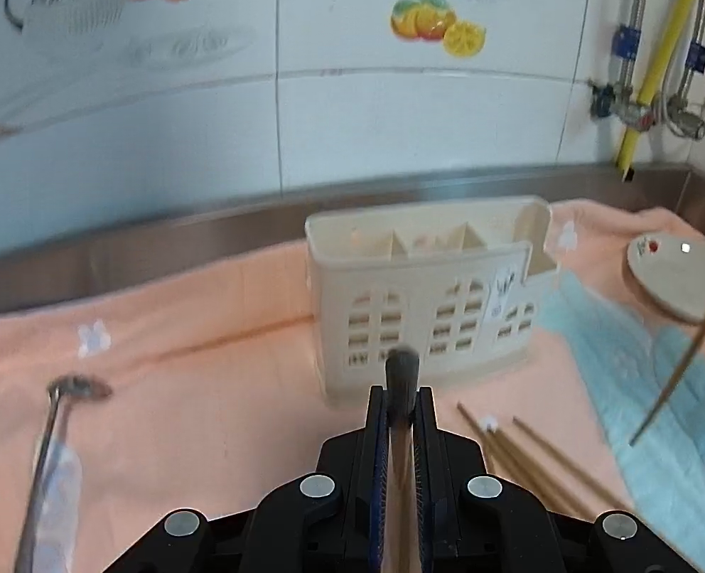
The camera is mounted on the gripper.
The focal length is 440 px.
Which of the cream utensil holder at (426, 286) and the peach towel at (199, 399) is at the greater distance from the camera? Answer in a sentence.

That's the peach towel.

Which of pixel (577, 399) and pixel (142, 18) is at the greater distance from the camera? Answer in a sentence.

That's pixel (577, 399).

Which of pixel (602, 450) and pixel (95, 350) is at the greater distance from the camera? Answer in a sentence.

That's pixel (95, 350).

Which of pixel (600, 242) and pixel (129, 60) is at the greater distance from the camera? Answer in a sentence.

That's pixel (600, 242).

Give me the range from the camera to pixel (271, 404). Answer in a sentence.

That's 13.7 in.

